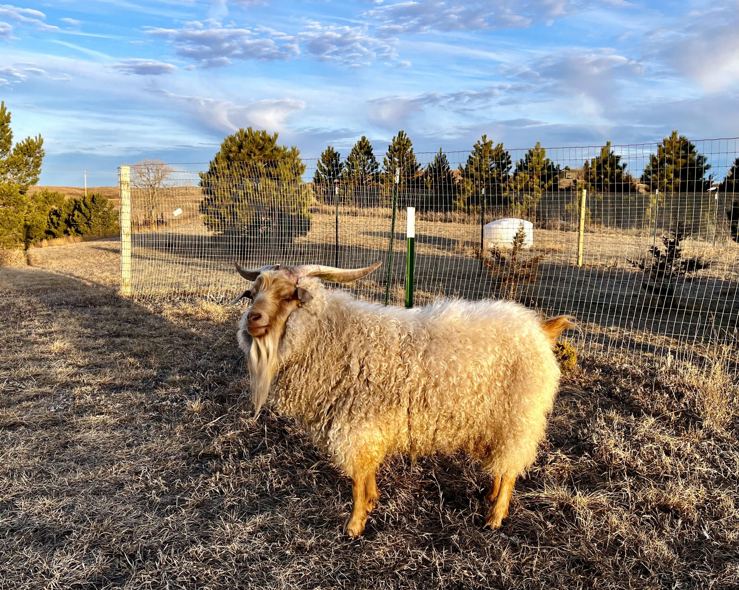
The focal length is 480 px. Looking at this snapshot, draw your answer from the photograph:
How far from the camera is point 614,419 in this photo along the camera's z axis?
408cm

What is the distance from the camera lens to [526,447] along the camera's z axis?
302 cm

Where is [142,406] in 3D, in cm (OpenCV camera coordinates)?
(-217, 106, 461)

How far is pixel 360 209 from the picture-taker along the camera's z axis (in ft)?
30.7

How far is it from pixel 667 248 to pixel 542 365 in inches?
234

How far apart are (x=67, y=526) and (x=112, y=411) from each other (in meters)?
1.65

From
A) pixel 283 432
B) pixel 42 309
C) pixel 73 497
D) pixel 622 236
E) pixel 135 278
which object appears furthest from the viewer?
pixel 622 236

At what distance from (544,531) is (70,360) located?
5326mm

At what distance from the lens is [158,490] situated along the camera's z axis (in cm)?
333

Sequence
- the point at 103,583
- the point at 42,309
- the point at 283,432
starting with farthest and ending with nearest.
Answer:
the point at 42,309 > the point at 283,432 > the point at 103,583

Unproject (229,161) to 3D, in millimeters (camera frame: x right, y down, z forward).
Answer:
(-4767, -4555, 16391)

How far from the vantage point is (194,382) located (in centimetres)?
505

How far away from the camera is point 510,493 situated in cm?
311

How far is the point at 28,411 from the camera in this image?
441 cm

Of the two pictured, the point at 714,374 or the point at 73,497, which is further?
the point at 714,374

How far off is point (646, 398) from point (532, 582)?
2604 mm

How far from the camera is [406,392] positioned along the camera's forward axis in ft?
9.62

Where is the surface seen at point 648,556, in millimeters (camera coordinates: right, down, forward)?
(1552, 1452, 2678)

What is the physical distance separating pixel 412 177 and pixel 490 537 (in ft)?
21.1

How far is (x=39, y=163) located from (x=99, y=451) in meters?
15.2

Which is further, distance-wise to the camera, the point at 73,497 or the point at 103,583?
the point at 73,497

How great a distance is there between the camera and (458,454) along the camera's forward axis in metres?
3.77
